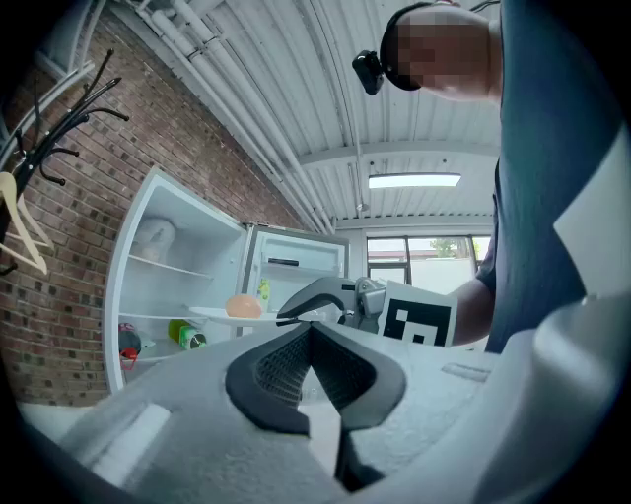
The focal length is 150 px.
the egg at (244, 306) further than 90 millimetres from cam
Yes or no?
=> Yes.
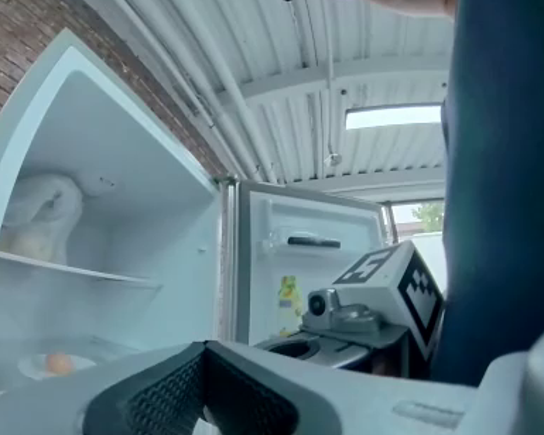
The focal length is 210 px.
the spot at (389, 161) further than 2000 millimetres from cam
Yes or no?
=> Yes.
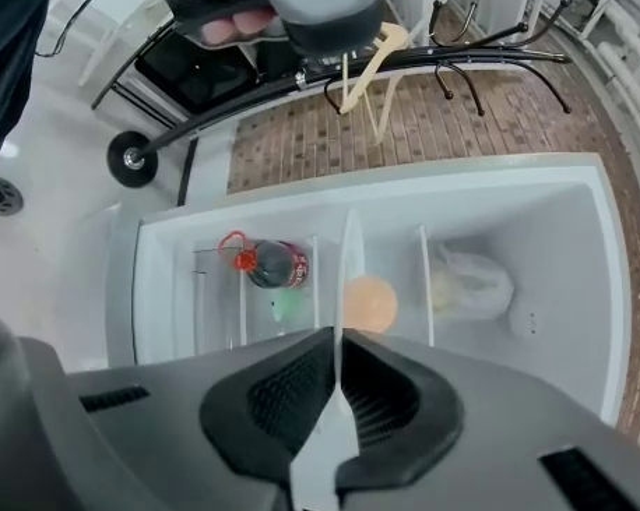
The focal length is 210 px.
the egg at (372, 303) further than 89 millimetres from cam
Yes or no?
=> Yes.
